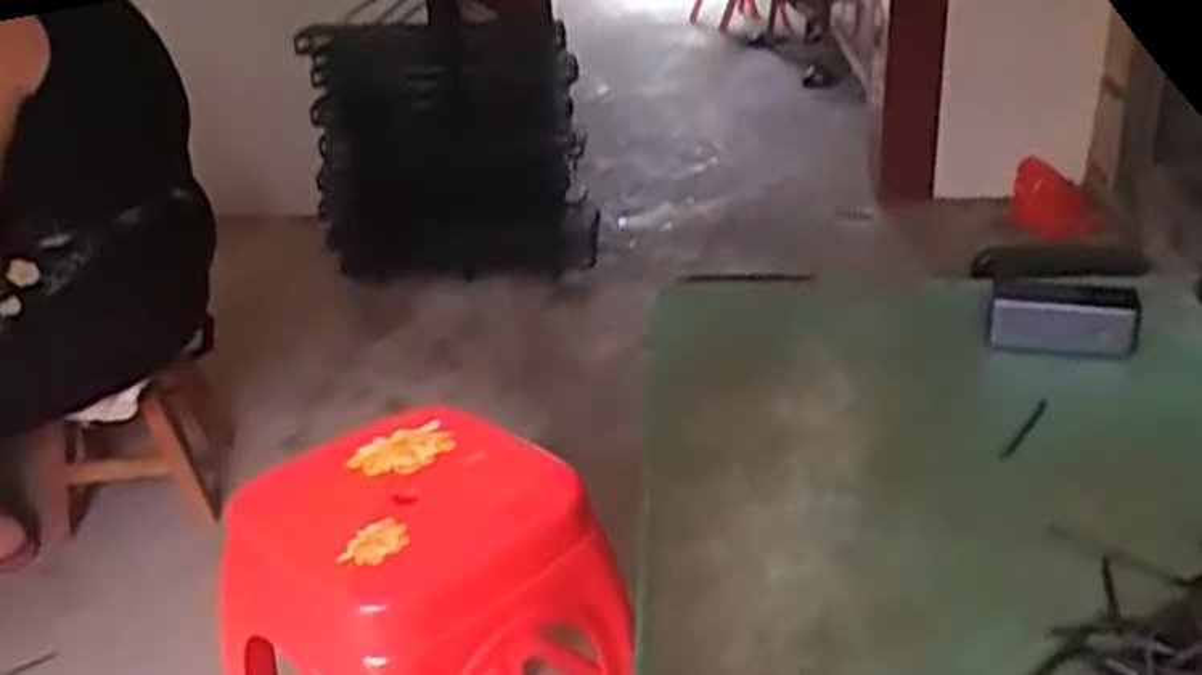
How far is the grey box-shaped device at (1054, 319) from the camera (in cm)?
105.0
